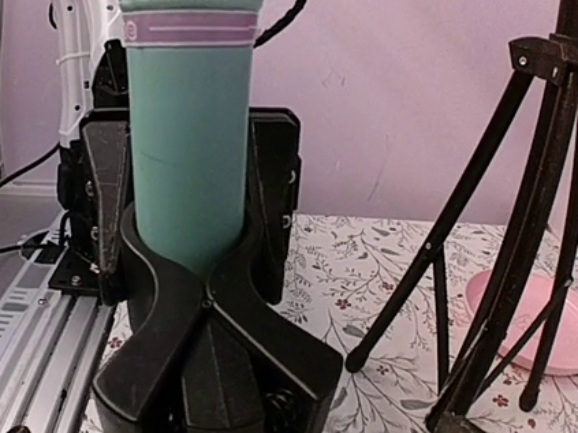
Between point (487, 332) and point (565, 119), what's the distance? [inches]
I get 4.9 inches.

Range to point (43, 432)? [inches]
Roughly 11.9 inches from the viewpoint.

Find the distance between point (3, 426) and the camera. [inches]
Approximately 11.6 inches.

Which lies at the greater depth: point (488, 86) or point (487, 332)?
Point (488, 86), by depth.

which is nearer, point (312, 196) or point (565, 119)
I'd say point (565, 119).

